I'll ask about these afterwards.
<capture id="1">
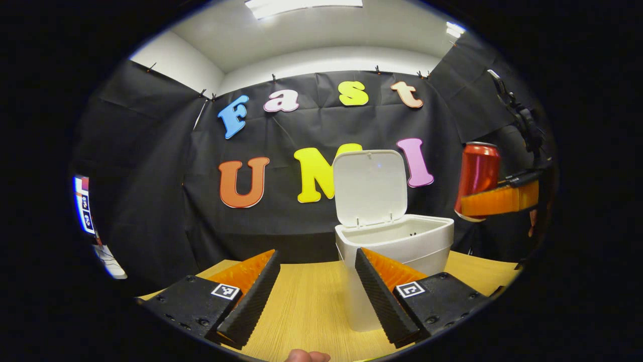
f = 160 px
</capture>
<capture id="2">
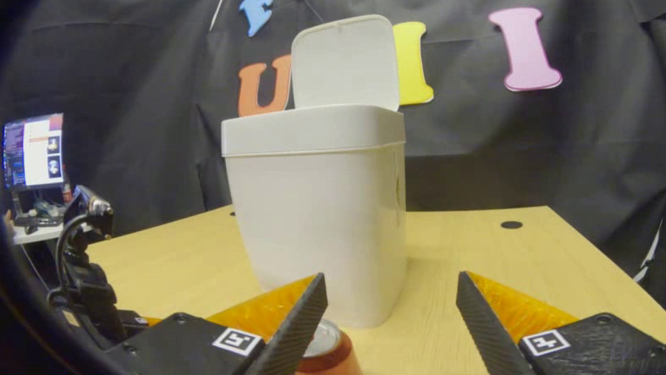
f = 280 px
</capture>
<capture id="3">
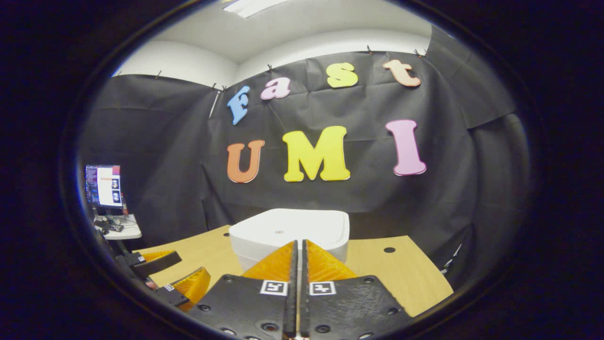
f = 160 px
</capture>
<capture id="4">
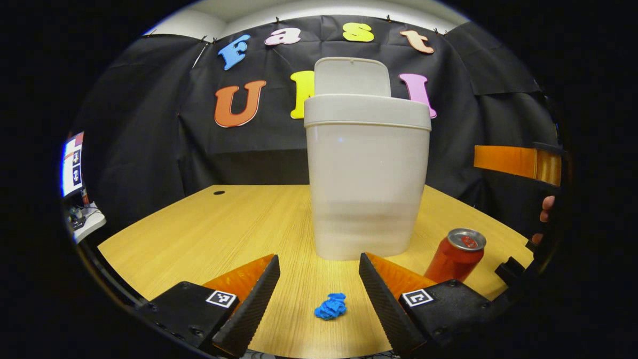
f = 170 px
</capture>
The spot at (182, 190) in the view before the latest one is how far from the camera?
85.2 centimeters
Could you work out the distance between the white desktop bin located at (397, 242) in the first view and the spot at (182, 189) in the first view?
100.3 centimeters
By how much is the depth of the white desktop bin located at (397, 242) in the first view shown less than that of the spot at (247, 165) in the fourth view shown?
59.3 centimeters
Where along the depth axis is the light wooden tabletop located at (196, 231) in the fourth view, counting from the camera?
33.0 centimeters
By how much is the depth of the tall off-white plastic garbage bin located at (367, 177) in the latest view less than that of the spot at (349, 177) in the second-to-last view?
45.8 centimeters
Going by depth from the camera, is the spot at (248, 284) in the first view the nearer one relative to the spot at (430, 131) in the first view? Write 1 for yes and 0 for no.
1
